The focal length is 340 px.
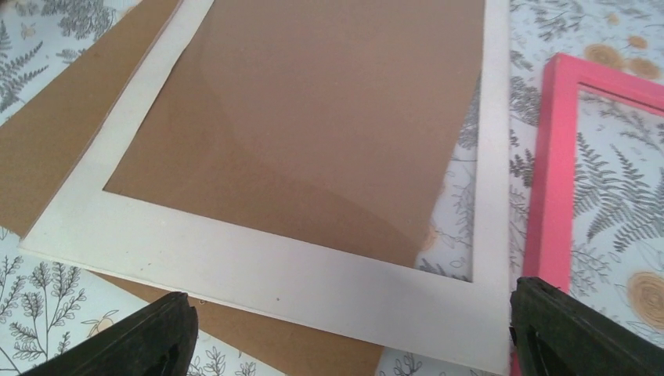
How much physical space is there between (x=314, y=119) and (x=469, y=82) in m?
0.144

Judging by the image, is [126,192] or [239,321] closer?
[239,321]

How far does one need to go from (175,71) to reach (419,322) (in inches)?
10.34

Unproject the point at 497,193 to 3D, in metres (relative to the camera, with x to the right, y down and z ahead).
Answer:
(0.124, 0.002, 0.253)

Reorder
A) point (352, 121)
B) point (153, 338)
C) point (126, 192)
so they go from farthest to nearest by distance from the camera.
1. point (352, 121)
2. point (126, 192)
3. point (153, 338)

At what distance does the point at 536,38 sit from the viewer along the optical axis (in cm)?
33.8

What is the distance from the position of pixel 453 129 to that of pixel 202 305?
225 mm

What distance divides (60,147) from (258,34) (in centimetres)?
17.7

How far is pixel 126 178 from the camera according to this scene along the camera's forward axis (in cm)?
22.9

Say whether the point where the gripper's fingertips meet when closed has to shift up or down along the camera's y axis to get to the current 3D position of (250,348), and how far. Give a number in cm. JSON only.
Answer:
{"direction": "down", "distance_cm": 5.8}

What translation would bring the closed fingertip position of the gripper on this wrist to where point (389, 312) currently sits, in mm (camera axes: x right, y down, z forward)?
(33, 42, 114)

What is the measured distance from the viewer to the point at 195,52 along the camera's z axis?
11.08 inches

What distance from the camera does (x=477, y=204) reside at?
250mm

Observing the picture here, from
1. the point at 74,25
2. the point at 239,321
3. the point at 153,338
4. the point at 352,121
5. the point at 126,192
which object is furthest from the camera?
the point at 74,25

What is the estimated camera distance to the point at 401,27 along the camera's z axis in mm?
316

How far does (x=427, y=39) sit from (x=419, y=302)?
0.777ft

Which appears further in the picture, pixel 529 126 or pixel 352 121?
pixel 529 126

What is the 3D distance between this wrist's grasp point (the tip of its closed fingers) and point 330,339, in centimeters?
11.9

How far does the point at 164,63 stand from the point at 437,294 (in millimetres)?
274

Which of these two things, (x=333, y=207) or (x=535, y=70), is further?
(x=535, y=70)

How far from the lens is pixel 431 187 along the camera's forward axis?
0.819 feet

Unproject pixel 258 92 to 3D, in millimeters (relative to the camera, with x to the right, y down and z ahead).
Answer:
(-60, -79, 270)

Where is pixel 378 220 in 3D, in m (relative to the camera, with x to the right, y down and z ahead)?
(0.031, 0.020, 0.233)

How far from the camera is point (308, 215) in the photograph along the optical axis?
0.755 feet

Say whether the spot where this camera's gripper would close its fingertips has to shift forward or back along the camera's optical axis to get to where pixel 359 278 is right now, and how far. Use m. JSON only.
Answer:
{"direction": "forward", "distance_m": 0.120}

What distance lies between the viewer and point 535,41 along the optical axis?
1.101ft

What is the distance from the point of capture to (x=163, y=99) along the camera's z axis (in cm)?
25.9
